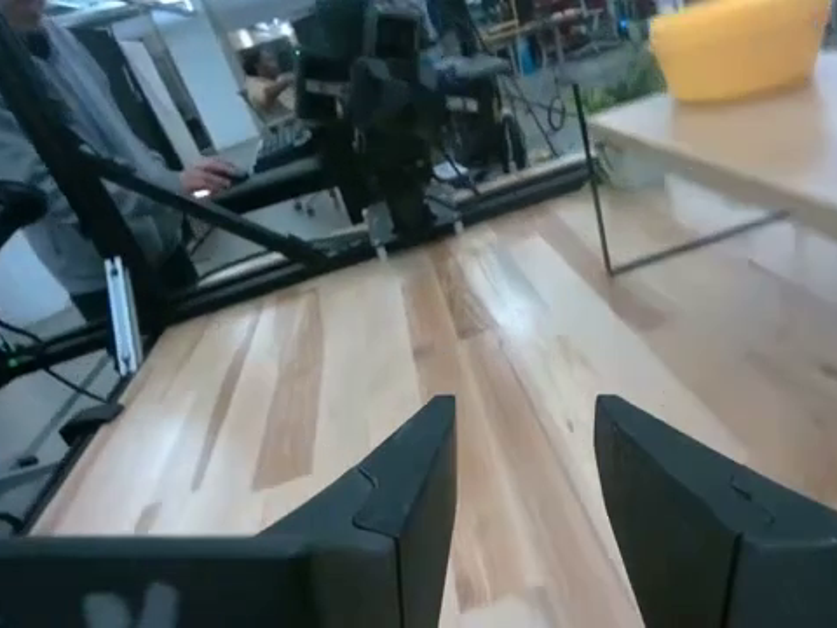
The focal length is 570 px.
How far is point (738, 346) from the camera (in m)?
0.40
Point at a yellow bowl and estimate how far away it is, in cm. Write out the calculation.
Location: (734, 46)
Edge pixels: (653, 51), (816, 51)
Apparent size = 816 - 653 = 163 px
True size ≈ 10.6 cm
Depth = focal length * true size / apparent size = 570 * 10.6 / 163 = 37.1 cm
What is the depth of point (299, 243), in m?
0.75
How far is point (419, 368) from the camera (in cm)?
48.8
